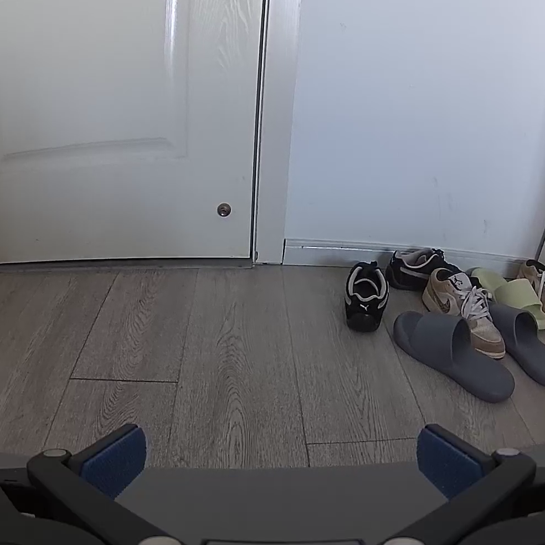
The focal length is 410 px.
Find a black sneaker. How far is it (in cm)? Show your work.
Pixel: (366, 297)
Endpoints: (344, 294), (388, 298)
Size in the image = sqrt((388 - 344)^2 + (298 - 294)^2) = 44 px
Actual size ≈ 6.1 cm
Distance from the camera = focal length * actual size / size in the image = 410 * 6.1 / 44 = 56.8 cm
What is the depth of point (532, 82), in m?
0.54
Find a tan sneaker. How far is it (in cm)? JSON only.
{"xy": [466, 310], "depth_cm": 53.3}
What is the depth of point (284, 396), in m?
0.46
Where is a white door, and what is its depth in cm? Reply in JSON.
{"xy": [100, 94], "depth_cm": 50.0}
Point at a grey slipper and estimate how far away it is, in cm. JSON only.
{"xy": [452, 363], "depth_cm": 48.5}
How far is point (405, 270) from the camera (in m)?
0.64
